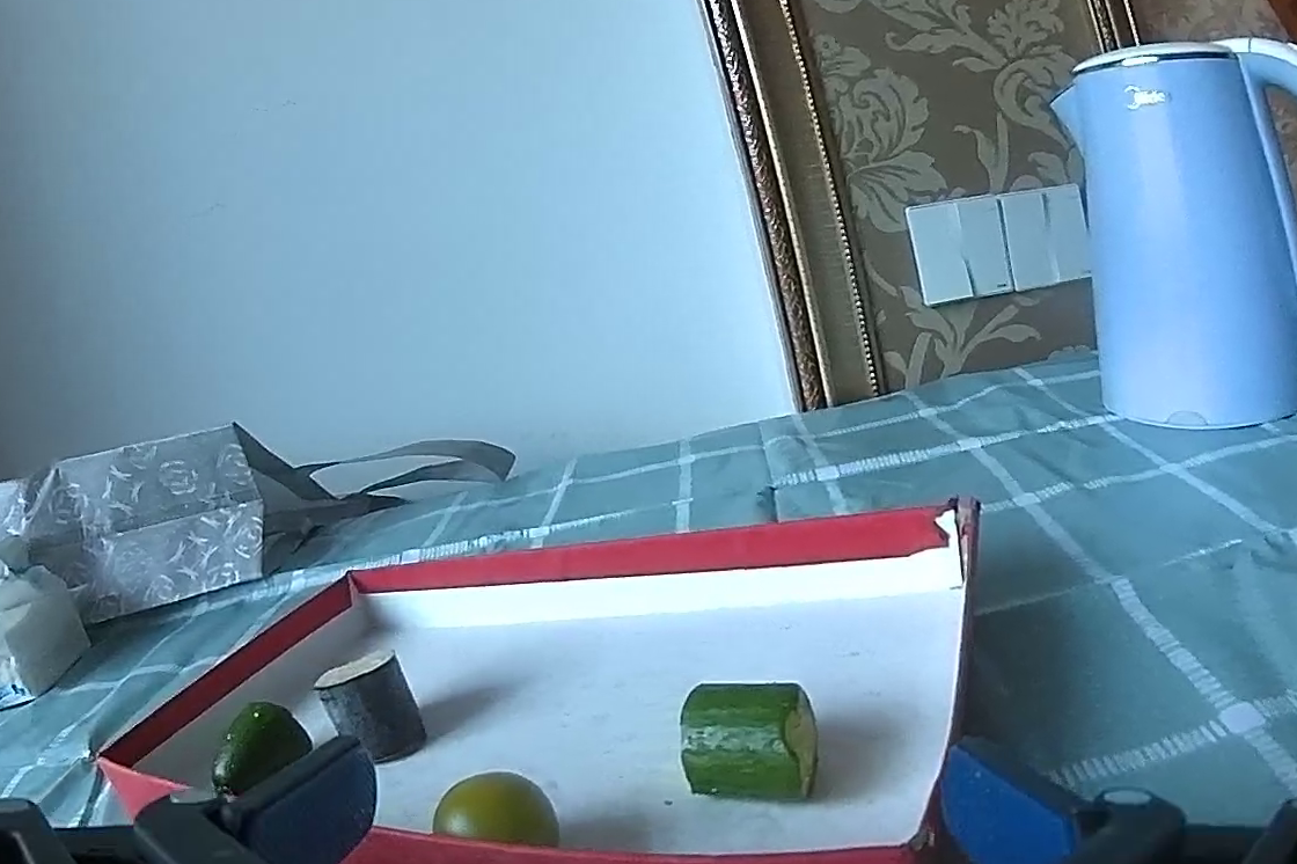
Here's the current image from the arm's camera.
the green chunk located at (749,740) measured width - 0.04 meters
depth of the green chunk located at (749,740) - 0.23 meters
